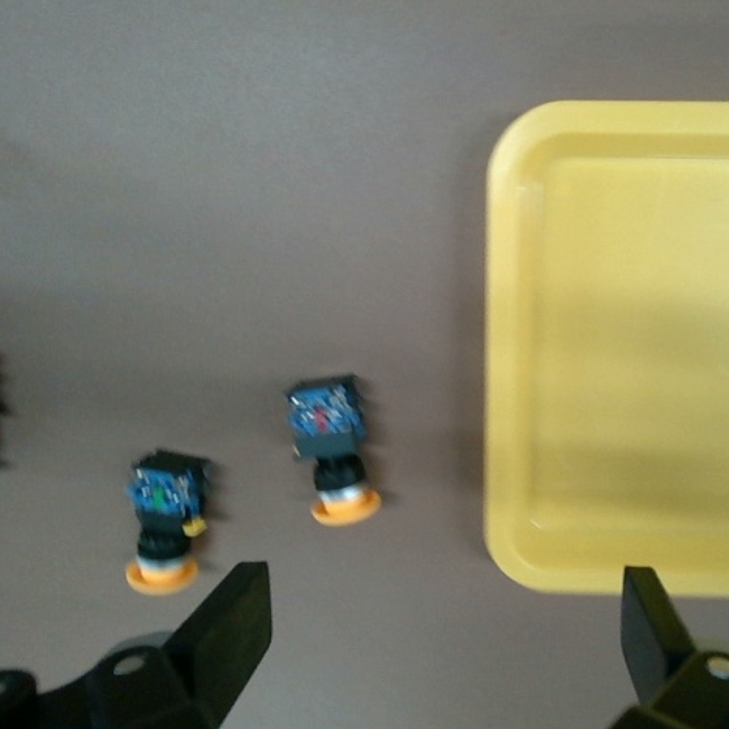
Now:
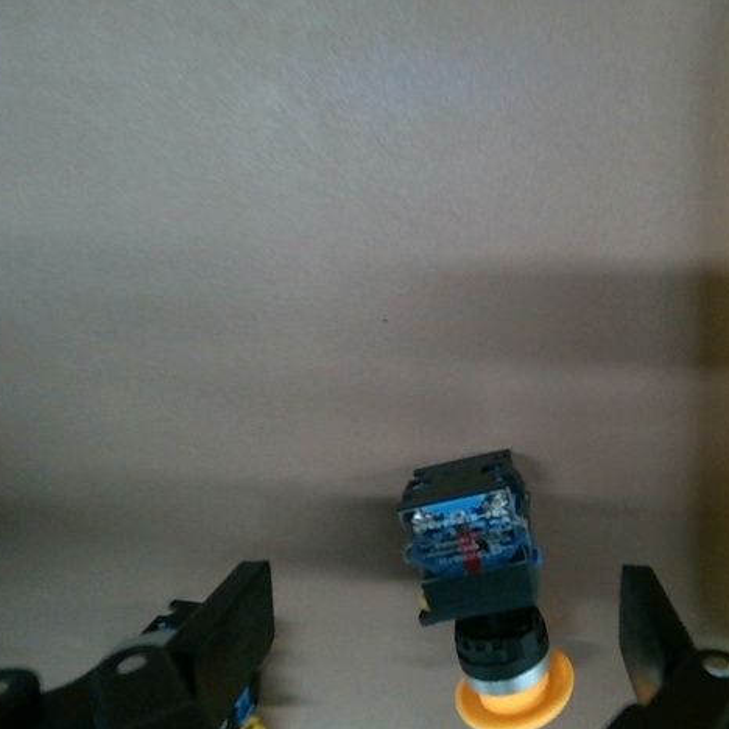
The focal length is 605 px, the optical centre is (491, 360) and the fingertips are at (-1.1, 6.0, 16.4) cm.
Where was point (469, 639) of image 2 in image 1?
[319, 470]
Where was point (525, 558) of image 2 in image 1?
[351, 428]
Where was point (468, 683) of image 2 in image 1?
[318, 496]
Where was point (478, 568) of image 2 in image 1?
[325, 431]
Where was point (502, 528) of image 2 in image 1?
[338, 410]
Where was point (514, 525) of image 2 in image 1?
[344, 409]
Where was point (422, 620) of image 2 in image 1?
[295, 459]
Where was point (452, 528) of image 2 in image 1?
[312, 408]
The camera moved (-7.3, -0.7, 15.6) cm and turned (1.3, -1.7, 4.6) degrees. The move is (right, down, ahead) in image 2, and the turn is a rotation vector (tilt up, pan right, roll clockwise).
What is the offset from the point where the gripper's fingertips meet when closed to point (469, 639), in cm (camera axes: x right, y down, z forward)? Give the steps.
In image 1: (319, 470)
Lens distortion: small
Without the rotation = (319, 470) rotated by (-1.3, 1.7, -4.6) degrees = (347, 496)
Disparity in y = 496 - 639 = -143 px
Pixels from centre = 496 - 360 = 136 px
Depth = (focal length * move down - pixels from centre * move ahead) / disparity = (605 * (-0.7) - 136 * 15.6) / (-143) = (-423.5 - 2121.6) / (-143) = -2545.1 / (-143) = 17.8 cm
Right of the camera = (x - centre x) * depth / focal length = (469 - 491) * 17.8 / 605 = -0.6 cm
Down from the camera = (y - centre y) * depth / focal length = (639 - 360) * 17.8 / 605 = 8.2 cm
Offset = (right, down, depth) - fingertips = (-0.6, 8.2, 17.8) - (-1.1, 6.0, 16.4) = (0.5, 2.2, 1.4) cm
Between the fingers? no
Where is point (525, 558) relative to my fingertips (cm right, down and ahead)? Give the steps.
In image 1: (351, 428)
Lens distortion: small
Without the rotation = (351, 428) rotated by (-1.3, 1.7, -4.6) degrees = (376, 452)
Disparity in x = 376 - 525 = -149 px
Pixels from centre = 376 - 491 = -115 px
Depth = (focal length * move right - pixels from centre * move ahead) / disparity = (605 * (-7.3) - (-115) * 15.6) / (-149) = (-4416.5 - (-1794)) / (-149) = -2622.5 / (-149) = 17.6 cm
Right of the camera = (x - centre x) * depth / focal length = (525 - 491) * 17.6 / 605 = 1.0 cm
Down from the camera = (y - centre y) * depth / focal length = (558 - 360) * 17.6 / 605 = 5.8 cm
Offset = (right, down, depth) - fingertips = (1.0, 5.8, 17.6) - (-1.1, 6.0, 16.4) = (2.1, -0.2, 1.2) cm
Between the fingers? maybe
